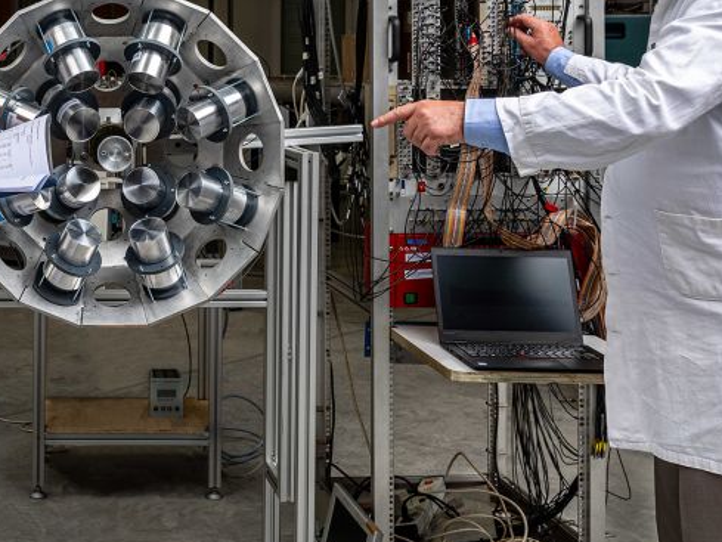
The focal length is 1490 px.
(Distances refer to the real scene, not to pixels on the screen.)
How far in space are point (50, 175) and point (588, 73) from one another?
3.28 feet

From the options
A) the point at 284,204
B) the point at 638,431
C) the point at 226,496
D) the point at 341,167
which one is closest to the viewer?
the point at 638,431

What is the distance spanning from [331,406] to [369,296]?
75 cm

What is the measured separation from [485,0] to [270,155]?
73 cm

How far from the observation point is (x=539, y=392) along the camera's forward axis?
3.68 m

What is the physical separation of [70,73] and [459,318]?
99 centimetres

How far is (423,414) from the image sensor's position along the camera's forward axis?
18.2 feet

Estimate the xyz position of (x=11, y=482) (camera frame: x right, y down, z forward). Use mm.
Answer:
(-1102, 665, 4640)

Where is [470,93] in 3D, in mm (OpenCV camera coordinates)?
(236, -383, 3229)

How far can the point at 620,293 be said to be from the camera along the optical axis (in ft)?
8.30

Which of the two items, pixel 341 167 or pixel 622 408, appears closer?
pixel 622 408

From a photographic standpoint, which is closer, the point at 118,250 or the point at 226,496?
the point at 118,250

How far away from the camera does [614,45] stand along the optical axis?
547 cm

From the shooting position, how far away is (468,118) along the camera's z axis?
2358 mm

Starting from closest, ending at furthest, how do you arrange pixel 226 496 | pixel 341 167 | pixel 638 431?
pixel 638 431 → pixel 341 167 → pixel 226 496

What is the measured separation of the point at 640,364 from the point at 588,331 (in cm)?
89

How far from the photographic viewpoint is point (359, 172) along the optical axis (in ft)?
11.7

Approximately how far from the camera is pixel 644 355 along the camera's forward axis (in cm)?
247

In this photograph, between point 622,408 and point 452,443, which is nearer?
point 622,408

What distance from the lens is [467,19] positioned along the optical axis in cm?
327

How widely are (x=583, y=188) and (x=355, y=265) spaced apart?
56 centimetres

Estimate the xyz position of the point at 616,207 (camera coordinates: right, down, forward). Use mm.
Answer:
(434, -108, 2548)

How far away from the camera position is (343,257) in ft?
11.7
